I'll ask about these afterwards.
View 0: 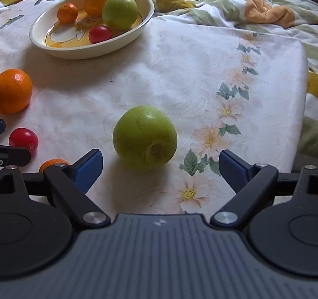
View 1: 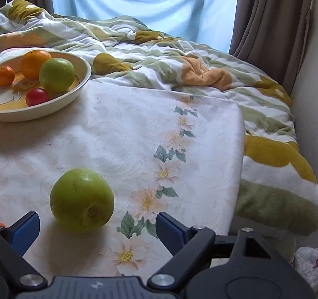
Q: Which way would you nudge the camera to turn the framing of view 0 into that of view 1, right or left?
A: Right.
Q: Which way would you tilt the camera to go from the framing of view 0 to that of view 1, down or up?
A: Up.
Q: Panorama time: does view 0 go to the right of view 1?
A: No.
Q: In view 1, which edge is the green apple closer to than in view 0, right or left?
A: Left.
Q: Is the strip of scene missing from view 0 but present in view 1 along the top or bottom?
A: Top.
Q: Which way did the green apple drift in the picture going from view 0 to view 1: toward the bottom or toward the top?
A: Toward the bottom.
